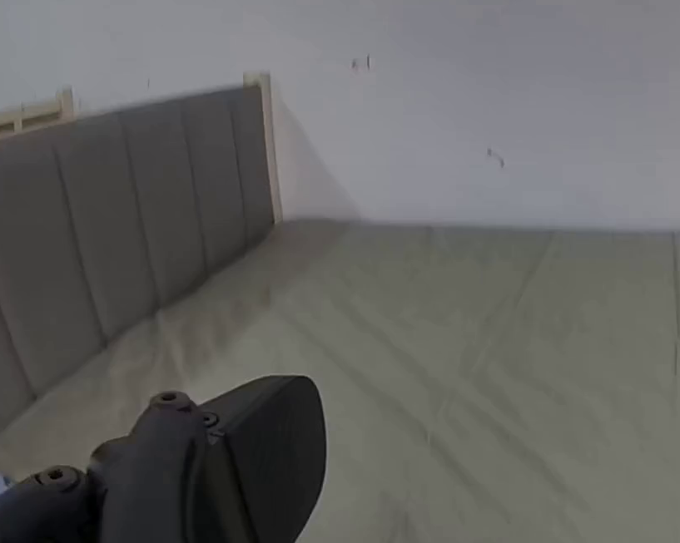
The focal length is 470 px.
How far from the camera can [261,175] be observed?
1.202 m

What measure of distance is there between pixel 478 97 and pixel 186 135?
652mm

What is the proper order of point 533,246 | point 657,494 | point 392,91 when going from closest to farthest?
point 657,494 → point 533,246 → point 392,91

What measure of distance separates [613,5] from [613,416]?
86.5 cm

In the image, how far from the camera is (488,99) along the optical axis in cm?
99.1

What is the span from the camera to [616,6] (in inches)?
30.73

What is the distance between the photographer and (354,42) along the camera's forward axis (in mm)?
1057

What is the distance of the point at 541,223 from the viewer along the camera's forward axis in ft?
3.508

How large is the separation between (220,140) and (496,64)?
2.129 feet

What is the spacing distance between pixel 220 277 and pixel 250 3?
2.302ft

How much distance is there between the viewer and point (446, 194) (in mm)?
1131

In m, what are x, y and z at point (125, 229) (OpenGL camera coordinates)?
(-0.381, 0.055, -0.800)

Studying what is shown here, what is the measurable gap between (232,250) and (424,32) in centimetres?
67.2

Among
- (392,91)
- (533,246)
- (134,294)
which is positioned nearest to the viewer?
(134,294)

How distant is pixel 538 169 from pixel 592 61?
0.289m

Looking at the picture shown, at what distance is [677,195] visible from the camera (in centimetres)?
90.6

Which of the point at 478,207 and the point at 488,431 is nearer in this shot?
the point at 488,431

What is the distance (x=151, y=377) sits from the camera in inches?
27.34

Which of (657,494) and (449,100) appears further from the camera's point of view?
(449,100)

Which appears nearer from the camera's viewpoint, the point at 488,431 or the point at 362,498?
the point at 362,498

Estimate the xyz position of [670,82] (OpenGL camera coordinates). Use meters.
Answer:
(0.723, 0.411, -0.803)

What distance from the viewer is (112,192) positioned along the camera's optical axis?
76.5 cm

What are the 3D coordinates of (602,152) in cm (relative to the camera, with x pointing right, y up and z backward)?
(59.6, 26.5, -93.8)
